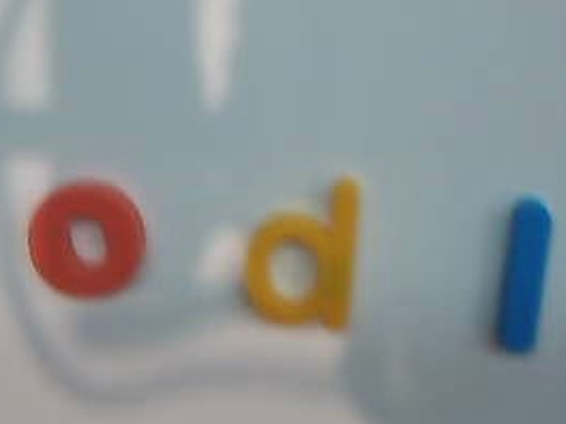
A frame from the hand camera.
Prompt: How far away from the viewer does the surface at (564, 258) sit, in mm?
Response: ~205 millimetres

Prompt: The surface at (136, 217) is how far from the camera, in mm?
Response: ~206 millimetres

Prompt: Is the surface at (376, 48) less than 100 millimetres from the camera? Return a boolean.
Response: False

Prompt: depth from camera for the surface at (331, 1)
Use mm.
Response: ~193 millimetres

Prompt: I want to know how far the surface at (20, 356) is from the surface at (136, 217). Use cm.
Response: ~4.4 centimetres

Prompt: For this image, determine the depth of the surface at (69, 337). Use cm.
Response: ~21.7 centimetres

